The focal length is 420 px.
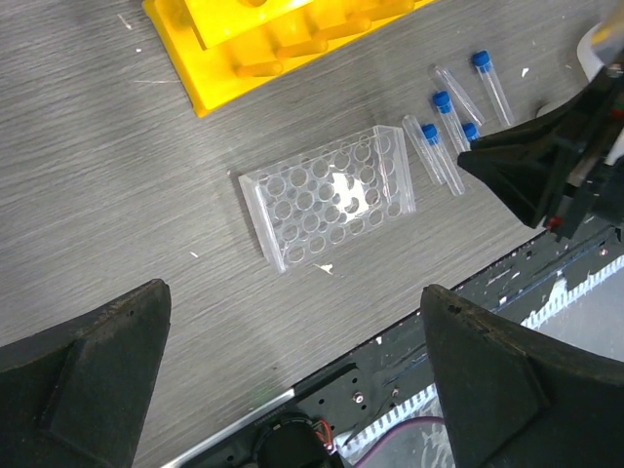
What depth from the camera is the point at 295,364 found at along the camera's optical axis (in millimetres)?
404

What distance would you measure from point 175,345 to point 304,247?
0.134m

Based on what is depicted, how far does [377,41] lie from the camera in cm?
34.6

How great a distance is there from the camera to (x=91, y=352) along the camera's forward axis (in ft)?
0.299

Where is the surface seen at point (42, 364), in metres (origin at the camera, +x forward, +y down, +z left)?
(0.075, 0.024, 0.049)

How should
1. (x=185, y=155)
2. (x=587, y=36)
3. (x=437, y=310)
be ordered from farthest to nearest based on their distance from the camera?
1. (x=587, y=36)
2. (x=185, y=155)
3. (x=437, y=310)

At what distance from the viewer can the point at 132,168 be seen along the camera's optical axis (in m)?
0.291

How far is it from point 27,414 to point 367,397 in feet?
1.371

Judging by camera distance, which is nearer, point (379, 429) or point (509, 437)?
point (509, 437)

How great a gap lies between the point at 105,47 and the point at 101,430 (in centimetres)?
24.9

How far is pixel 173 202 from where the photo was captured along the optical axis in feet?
1.018

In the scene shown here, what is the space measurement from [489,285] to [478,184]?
0.128 meters

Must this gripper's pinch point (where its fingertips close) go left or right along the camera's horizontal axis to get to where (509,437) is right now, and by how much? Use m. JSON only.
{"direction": "right", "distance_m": 0.047}

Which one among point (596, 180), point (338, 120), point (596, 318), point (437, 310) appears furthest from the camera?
point (596, 318)

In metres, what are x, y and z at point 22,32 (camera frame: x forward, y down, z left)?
(0.243, -0.119, 0.171)

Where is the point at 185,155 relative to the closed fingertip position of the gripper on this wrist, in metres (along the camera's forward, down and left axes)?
(0.155, -0.076, 0.086)

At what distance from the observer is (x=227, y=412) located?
38.6 cm

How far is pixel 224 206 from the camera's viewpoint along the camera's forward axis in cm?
32.9

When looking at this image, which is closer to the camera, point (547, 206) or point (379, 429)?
point (547, 206)

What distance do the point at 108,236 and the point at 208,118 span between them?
0.364ft

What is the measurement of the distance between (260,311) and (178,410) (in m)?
0.112

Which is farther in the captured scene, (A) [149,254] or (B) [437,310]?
(A) [149,254]

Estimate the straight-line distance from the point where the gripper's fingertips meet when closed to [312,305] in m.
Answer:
0.249

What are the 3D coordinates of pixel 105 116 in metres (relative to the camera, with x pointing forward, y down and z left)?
(0.275, -0.078, 0.137)

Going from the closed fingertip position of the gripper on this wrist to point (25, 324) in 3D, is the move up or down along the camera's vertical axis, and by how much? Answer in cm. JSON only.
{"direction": "down", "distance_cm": 4.5}

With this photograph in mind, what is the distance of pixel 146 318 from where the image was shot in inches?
4.89

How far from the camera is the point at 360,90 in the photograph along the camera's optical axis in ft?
1.153
